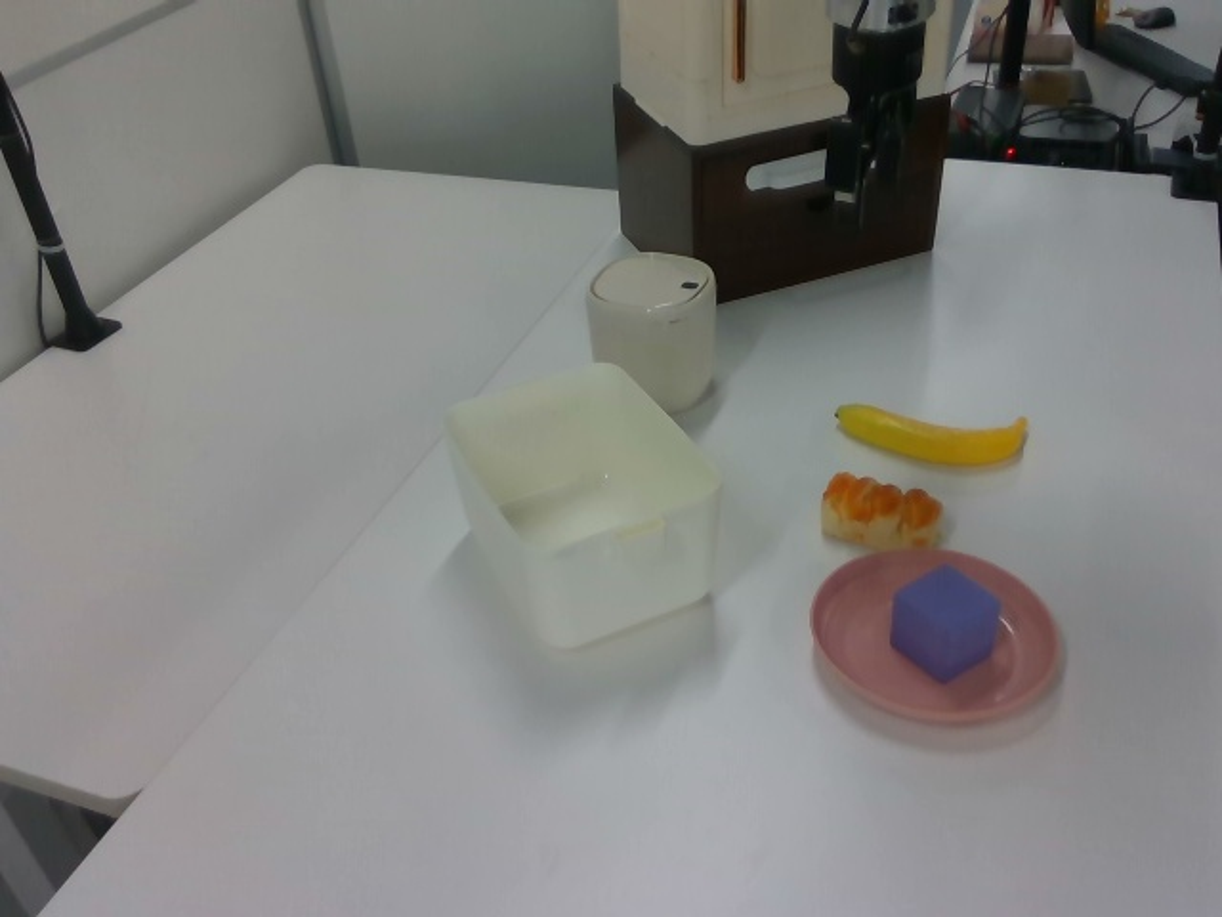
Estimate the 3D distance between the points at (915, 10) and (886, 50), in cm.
3.7
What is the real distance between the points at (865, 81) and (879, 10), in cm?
6.2
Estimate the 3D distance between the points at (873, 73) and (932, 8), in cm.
6.5
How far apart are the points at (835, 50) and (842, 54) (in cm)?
1.4
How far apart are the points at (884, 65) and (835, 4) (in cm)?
6.3
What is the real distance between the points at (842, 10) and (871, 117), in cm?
9.3
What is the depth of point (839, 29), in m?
0.964
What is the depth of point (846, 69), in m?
0.964
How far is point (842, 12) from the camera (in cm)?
92.9
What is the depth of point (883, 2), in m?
0.908
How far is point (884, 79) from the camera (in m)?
0.955
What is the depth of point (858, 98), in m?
0.971
